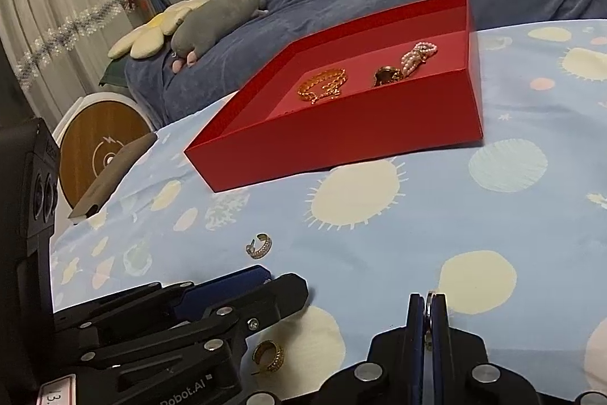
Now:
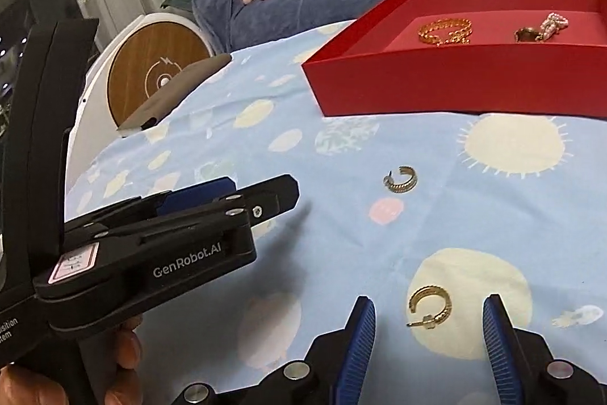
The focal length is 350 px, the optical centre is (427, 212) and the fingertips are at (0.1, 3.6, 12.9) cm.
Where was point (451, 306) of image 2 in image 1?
[281, 357]
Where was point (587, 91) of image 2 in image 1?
[426, 122]
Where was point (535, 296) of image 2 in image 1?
[346, 342]
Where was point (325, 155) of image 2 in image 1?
[209, 231]
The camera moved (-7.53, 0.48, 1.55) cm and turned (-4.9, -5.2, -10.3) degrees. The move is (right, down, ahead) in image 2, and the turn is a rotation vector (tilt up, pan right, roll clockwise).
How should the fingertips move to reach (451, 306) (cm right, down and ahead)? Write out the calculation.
Match in image 1: (281, 357)
Lens distortion: too large to triangulate
Estimated depth: about 14.1 cm
Right of the camera = (x - centre x) * depth / focal length = (451 - 427) * 14.1 / 350 = 1.0 cm
Down from the camera = (y - centre y) * depth / focal length = (306 - 212) * 14.1 / 350 = 3.8 cm
Offset = (right, down, depth) - fingertips = (1.0, 3.8, 14.1) - (0.1, 3.6, 12.9) = (0.9, 0.2, 1.2) cm
Would the fingertips close on that exact spot? maybe
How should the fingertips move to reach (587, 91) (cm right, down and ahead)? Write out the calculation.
Match in image 1: (426, 122)
Lens distortion: too large to triangulate
Estimated depth: about 18.9 cm
Right of the camera: about 9.8 cm
Down from the camera: about -7.4 cm
Offset = (right, down, depth) - fingertips = (9.8, -7.4, 18.9) - (0.1, 3.6, 12.9) = (9.7, -11.0, 6.0) cm
Would the fingertips close on that exact spot? no
